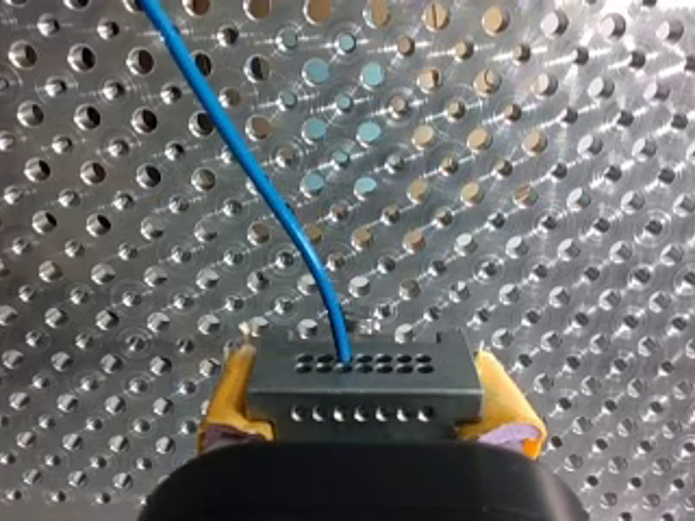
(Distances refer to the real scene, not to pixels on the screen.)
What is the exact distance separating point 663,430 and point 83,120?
0.269 metres

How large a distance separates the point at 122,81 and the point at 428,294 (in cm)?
13.8

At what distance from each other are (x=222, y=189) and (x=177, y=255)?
0.034 meters

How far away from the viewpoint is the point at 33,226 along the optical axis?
0.251m

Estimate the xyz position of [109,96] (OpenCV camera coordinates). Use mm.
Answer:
(-84, -58, 234)

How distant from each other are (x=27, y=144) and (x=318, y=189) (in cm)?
10.6

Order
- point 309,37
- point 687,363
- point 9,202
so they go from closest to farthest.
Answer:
point 309,37, point 9,202, point 687,363

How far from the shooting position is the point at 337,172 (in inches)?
9.59

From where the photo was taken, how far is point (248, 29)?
0.226 metres

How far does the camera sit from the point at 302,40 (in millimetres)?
227

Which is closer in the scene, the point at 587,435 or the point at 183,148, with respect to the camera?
the point at 183,148

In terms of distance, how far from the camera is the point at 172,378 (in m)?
0.275

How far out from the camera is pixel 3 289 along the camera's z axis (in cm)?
26.0

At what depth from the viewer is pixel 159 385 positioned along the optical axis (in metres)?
0.276

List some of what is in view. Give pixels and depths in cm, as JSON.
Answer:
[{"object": "perforated table", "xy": [596, 163], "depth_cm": 24.2}]

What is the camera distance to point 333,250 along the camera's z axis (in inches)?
10.02

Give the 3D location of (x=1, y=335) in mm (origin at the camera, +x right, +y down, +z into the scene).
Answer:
(-141, 31, 268)
